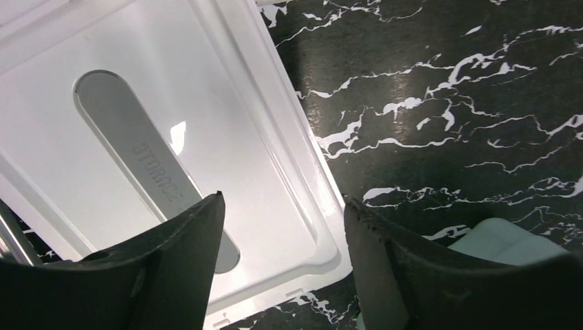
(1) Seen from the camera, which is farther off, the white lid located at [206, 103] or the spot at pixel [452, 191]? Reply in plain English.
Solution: The spot at pixel [452, 191] is further away.
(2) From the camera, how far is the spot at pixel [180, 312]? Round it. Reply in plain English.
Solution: It's 9cm away.
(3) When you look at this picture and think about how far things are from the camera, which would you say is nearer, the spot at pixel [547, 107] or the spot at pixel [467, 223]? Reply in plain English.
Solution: The nearer one is the spot at pixel [547, 107].
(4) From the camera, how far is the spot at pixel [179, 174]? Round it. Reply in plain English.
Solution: The spot at pixel [179, 174] sits about 21cm away.
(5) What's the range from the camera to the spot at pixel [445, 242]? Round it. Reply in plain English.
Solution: It's about 27cm away.
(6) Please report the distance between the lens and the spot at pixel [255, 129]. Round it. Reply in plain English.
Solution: I'd estimate 20cm.
